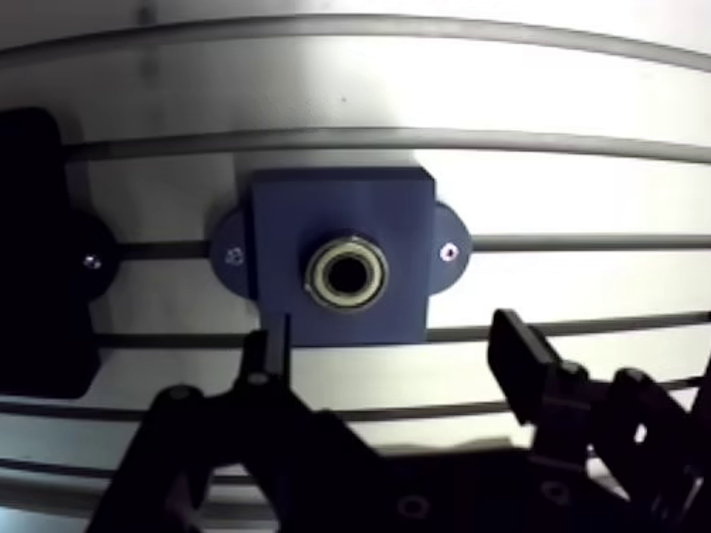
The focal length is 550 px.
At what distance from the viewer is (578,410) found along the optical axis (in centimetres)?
11.1

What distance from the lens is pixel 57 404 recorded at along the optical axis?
277mm

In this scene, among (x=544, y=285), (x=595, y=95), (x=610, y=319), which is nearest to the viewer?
(x=595, y=95)

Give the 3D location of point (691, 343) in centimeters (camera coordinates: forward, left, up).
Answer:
(29.8, -21.7, -4.8)

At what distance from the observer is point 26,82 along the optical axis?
20.5cm

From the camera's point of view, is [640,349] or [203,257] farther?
[640,349]

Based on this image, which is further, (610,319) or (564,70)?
(610,319)

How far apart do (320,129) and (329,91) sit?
0.062ft

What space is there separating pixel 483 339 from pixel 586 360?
0.070m

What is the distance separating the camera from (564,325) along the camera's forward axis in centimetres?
28.8

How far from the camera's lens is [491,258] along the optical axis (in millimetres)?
262

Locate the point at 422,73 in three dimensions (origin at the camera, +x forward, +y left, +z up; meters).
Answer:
(0.223, -0.030, 0.083)

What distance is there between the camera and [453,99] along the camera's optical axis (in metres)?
0.229

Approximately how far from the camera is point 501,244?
264mm

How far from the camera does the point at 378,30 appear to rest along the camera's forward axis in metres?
0.219

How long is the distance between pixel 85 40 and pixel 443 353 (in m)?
0.234

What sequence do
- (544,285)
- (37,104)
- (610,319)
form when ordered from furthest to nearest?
(610,319)
(544,285)
(37,104)

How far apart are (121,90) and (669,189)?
0.276 m

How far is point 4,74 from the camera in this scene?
0.202 m

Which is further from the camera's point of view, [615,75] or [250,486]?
[250,486]

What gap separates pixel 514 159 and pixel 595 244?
0.070m

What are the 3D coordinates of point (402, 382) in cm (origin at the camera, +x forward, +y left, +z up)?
(28.6, -2.5, -6.1)

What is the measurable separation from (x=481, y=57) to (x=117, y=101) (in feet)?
0.527
